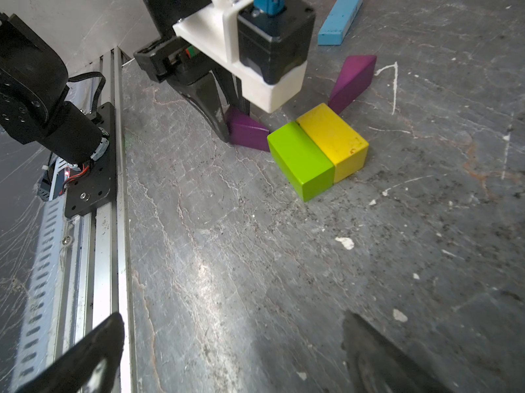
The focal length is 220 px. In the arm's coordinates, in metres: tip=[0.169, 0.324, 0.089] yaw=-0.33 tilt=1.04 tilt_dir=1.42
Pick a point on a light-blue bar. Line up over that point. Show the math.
Light-blue bar: pixel (340, 20)
Going straight down, the gripper lands at: (270, 330)
Offset right in the picture ≈ 0.113 m
Offset up in the picture ≈ 0.305 m
Picture right, in the arm's axes = (cos(yaw), sin(yaw)) = (cos(-0.33), sin(-0.33)) = (0.946, -0.324)
Picture up, in the arm's axes = (-sin(yaw), cos(yaw)) = (0.324, 0.946)
Move = offset right · picture right + offset up · picture up = 0.113 · (0.946, -0.324) + 0.305 · (0.324, 0.946) = (0.206, 0.252) m
New position = tip + move = (0.169, 0.324) + (0.206, 0.252) = (0.375, 0.576) m
Length of the move = √(0.206² + 0.252²) = 0.325 m
Lined up already (within 0.02 m)? 0.325 ≥ 0.02, so no
